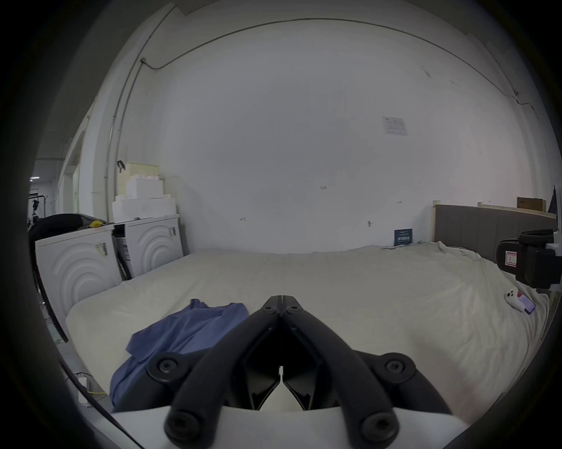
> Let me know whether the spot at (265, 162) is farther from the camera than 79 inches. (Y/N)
N
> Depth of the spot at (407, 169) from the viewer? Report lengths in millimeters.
1018 millimeters
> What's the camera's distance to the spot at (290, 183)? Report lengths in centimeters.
119.1 centimeters
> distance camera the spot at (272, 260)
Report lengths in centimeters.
101.4 centimeters
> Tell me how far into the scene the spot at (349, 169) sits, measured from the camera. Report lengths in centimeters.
110.7 centimeters
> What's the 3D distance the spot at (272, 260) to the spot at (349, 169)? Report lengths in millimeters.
842 millimeters
